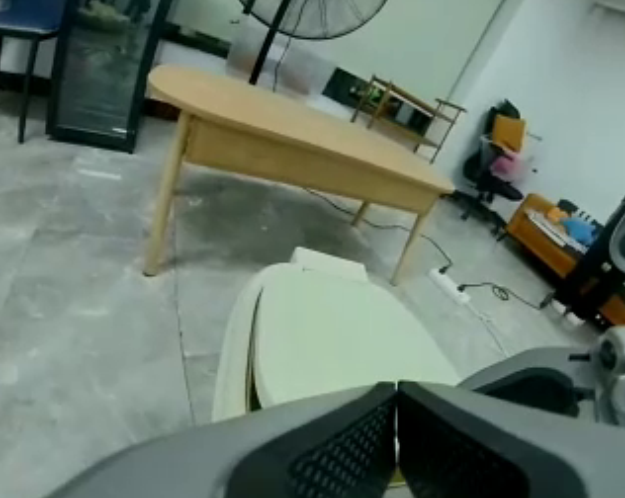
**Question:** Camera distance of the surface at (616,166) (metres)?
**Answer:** 1.734 metres

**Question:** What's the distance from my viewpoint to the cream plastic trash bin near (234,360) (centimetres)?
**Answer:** 24.8 centimetres

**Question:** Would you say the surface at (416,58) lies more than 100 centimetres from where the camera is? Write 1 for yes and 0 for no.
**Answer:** 1

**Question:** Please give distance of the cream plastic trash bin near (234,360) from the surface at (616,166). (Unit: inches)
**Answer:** 126.2 inches

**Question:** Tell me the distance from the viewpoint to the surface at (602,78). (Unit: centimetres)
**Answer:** 174.4 centimetres

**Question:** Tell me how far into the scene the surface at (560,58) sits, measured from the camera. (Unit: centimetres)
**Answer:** 201.7 centimetres

